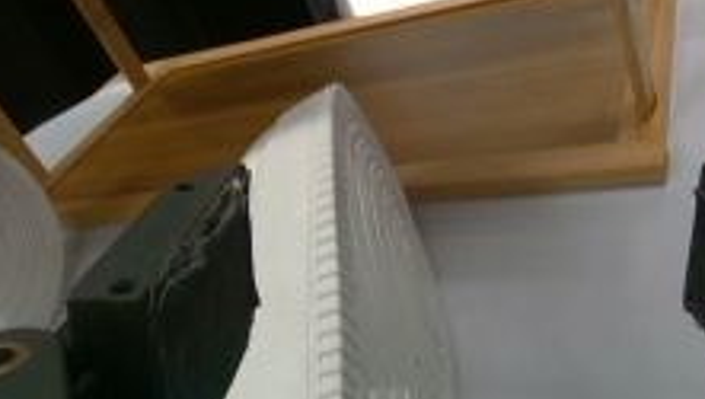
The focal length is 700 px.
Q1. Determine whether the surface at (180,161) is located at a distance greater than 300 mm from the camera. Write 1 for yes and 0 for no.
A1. 1

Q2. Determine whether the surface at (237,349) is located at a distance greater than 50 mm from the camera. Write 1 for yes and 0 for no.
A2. 1

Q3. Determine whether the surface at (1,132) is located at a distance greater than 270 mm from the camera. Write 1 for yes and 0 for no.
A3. 1

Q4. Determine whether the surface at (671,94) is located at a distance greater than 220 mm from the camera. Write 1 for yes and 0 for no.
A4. 1

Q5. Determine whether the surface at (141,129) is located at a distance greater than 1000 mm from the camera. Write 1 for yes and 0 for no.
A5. 0

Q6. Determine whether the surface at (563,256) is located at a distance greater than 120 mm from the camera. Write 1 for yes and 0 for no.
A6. 1

